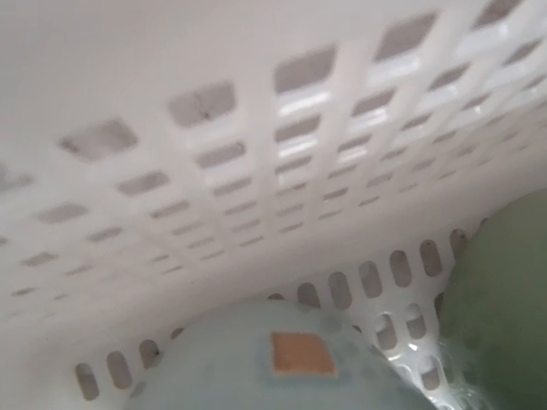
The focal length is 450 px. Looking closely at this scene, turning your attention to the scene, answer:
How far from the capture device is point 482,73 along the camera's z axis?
2.41 inches

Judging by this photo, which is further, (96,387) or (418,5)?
(96,387)

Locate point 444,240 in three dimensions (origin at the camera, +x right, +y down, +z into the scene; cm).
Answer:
(5.0, 1.0, 12.8)

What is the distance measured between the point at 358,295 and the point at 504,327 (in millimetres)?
43

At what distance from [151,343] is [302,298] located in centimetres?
4.3

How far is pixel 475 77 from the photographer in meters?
0.06

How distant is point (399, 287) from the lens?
0.13 m

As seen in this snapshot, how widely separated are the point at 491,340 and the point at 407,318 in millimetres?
34

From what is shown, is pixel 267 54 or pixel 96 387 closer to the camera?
pixel 267 54

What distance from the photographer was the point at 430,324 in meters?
0.13

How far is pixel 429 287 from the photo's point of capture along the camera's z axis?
12.9cm

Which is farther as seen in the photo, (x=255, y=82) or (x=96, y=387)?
(x=96, y=387)

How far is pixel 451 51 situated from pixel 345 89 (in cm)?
1.3

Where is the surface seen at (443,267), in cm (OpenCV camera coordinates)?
(5.0, 1.7, 12.9)

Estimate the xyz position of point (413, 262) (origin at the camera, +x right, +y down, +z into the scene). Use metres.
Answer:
(0.041, 0.016, 0.129)

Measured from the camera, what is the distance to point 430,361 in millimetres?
129

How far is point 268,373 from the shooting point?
0.07 m

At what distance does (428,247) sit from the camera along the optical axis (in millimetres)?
128

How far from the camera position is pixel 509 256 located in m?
0.10

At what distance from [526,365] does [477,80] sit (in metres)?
0.05
